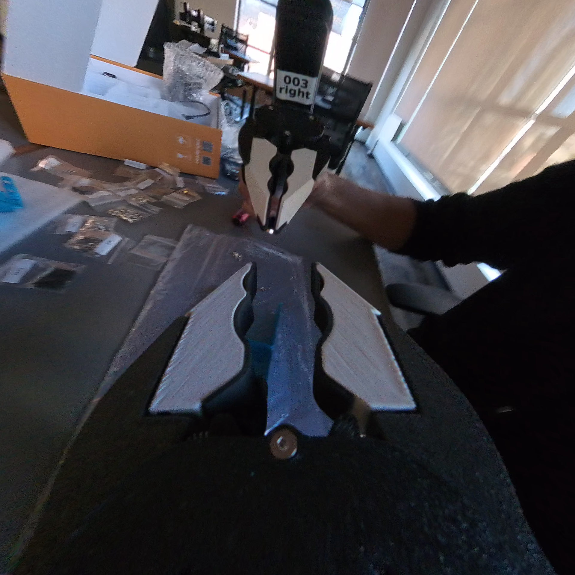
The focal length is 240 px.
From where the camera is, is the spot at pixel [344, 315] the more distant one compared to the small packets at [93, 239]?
no
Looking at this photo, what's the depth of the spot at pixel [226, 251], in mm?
Close to 334mm.
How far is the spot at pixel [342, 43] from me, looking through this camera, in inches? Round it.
179in.
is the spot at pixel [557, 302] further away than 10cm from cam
yes
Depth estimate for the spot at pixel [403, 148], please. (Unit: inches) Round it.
It's about 149in away.
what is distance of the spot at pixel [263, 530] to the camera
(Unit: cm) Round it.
The camera is 4cm from the spot at pixel [263, 530].
